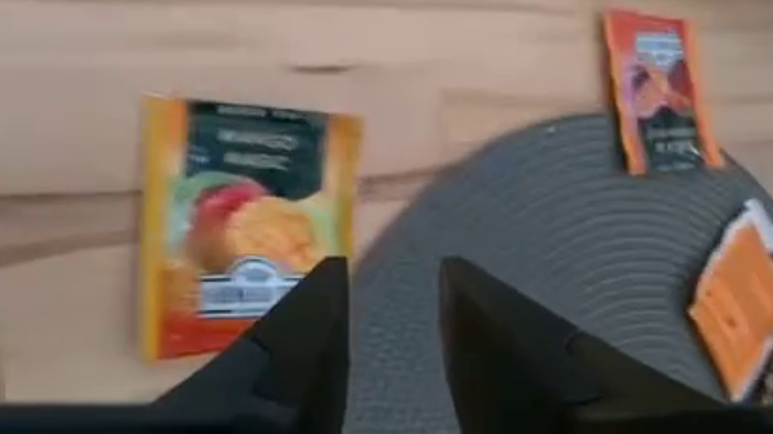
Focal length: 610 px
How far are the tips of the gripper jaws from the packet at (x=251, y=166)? Around 88mm, I'd say.
